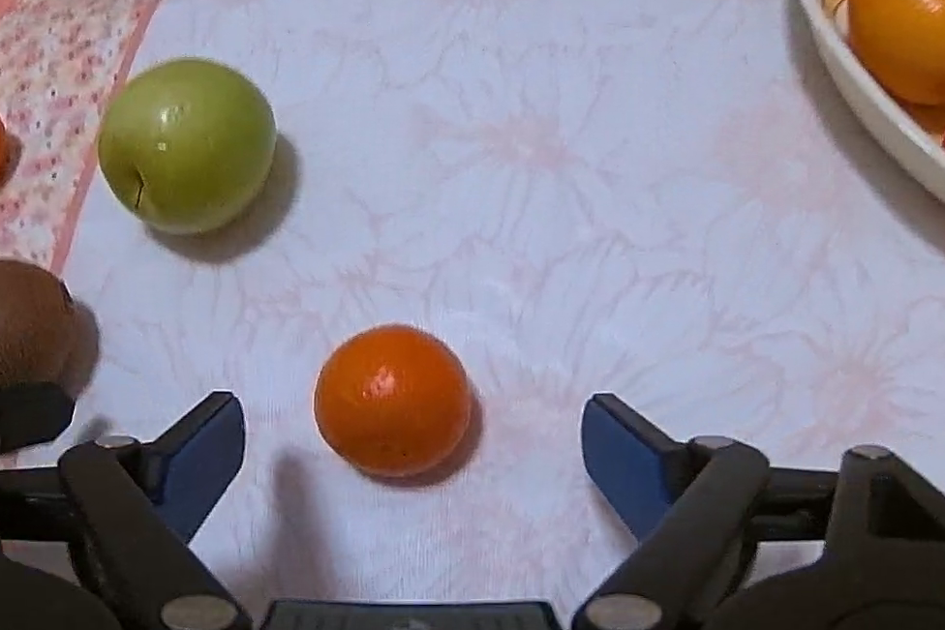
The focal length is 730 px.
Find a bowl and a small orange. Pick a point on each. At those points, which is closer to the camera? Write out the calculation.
Bowl: pixel (883, 124), depth ≈ 18.3 cm
Small orange: pixel (394, 400), depth ≈ 16.0 cm
Comparison: 16.0 < 18.3
Closer to the camera: small orange
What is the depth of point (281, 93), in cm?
25.6
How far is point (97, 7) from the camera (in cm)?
31.3
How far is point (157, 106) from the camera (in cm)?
19.8
